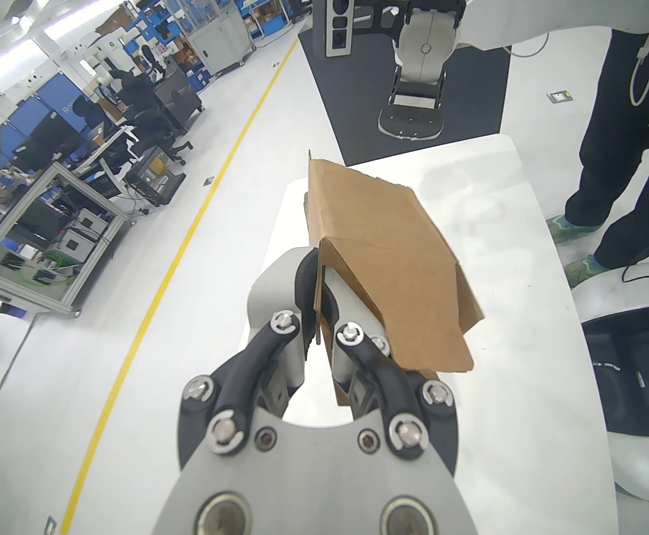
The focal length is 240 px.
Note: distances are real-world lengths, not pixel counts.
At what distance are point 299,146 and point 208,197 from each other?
99.4 cm

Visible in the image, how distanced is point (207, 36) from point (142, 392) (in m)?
6.047

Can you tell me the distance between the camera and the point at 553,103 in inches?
52.95

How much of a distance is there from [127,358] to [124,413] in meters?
0.369

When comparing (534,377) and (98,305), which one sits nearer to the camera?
(534,377)

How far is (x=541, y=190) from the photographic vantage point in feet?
3.693

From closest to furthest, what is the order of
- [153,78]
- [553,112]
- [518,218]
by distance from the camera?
1. [518,218]
2. [553,112]
3. [153,78]

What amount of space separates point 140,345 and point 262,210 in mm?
1305

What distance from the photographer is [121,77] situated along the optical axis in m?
2.930

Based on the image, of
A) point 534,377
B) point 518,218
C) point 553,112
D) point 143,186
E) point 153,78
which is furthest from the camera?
point 153,78

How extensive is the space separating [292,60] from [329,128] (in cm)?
245.6

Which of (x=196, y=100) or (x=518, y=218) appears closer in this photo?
(x=518, y=218)

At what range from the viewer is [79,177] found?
2.390 metres

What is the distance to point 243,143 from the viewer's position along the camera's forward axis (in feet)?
8.655

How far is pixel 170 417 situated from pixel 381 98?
190.5 cm

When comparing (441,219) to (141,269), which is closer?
(441,219)

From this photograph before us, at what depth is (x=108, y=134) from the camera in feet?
7.832

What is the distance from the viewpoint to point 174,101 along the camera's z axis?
3449 millimetres

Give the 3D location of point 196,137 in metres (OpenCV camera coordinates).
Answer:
(-1.710, -1.908, 3.383)

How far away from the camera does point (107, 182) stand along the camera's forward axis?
2433 millimetres

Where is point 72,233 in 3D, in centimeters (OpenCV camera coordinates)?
(-232.8, -34.7, 217.4)

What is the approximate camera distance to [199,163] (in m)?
2.839

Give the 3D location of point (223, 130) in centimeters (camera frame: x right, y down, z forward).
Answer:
(-120.1, -181.5, 307.9)
